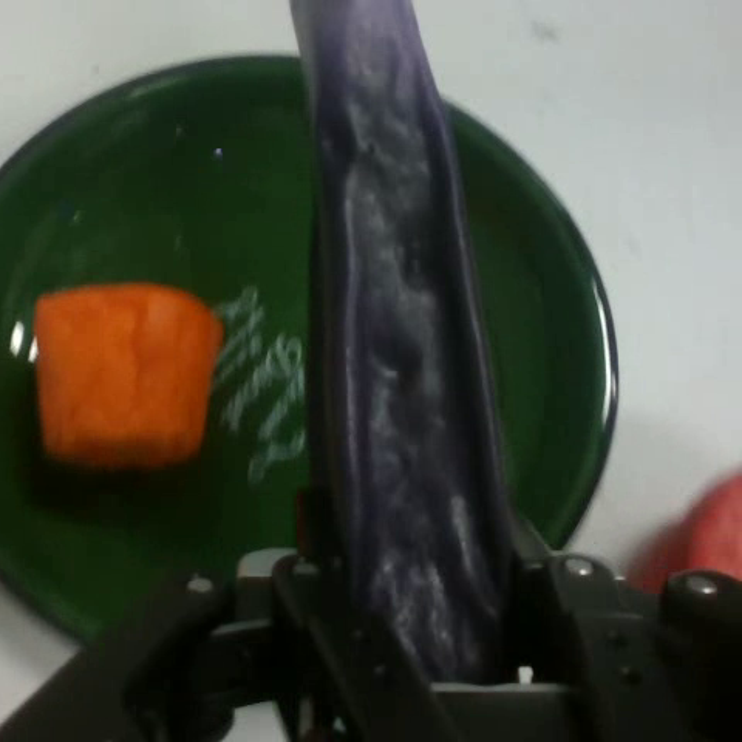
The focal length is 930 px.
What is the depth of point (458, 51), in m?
0.365
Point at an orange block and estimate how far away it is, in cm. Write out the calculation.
Position in the image: (125, 374)
Edges: (128, 283), (128, 469)
Apparent size = 469 - 283 = 186 px
Actual size: about 6.0 cm
Distance = focal length * actual size / apparent size = 930 * 6.0 / 186 = 30.0 cm
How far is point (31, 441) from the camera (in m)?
0.316
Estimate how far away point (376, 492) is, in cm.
14.8
